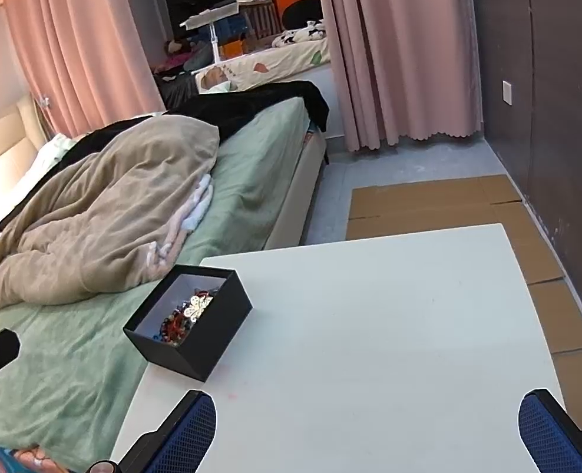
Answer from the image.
How far is the white table located at 390,356 from where the picture was taken in mm? Just the number.
318
Let me check the distance from the bed located at 83,349 to the white table located at 390,356. I need it in mm. Just the number.
457
Could you estimate how far the bed located at 83,349 is from the camera in mm? Just the number.
483
Work out how far point 487,121 is from point 133,41. I need it in mm. Just the number.
1972
